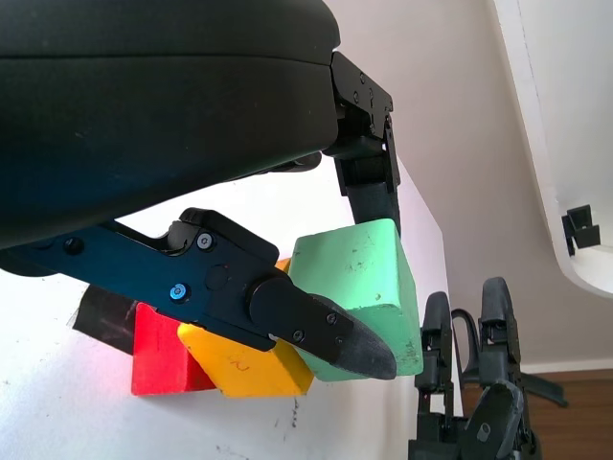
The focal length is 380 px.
Depth reading at pixel [27, 374]? Answer in a sentence.
Answer:
From the viewpoint of this photo, pixel [27, 374] is 15.3 cm away.
I want to know how far pixel [103, 333] is from pixel [245, 379]. Tell me briefly.
Answer:
distance from pixel [103, 333] to pixel [245, 379] is roughly 7.6 cm
Is pixel [245, 379] nearer than 8 cm to the camera or not?
Answer:
no
Pixel [42, 397] and pixel [117, 368]: which of them is farther from the lens? Answer in a sentence.
Answer:
Comparing how far pixel [42, 397] and pixel [117, 368] are from the camera, the farther is pixel [117, 368].
Estimate how far pixel [278, 385] lies from pixel [232, 385] in the physical scene. Tell me briefly.
Answer:
Between pixel [232, 385] and pixel [278, 385], the distance is 2.3 cm.
distance camera pixel [232, 385]
Answer in a sentence.
Answer:
As far as I can tell, pixel [232, 385] is 16.7 cm from the camera.
